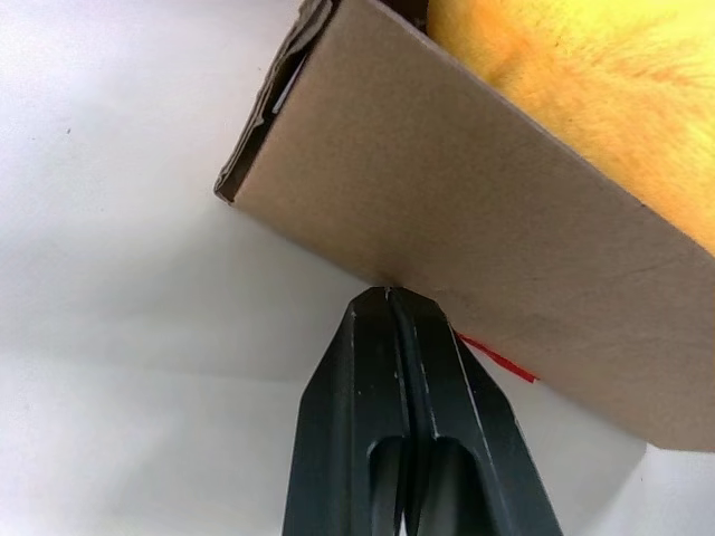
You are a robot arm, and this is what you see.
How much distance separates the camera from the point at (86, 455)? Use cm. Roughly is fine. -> About 8 cm.
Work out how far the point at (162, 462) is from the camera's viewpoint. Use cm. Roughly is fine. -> About 8 cm.
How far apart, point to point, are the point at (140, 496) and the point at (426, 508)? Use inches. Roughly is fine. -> About 2 in.
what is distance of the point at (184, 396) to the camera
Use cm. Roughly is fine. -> About 9 cm.
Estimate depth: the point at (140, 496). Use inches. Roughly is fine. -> About 3 in.
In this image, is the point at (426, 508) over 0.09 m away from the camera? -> No.
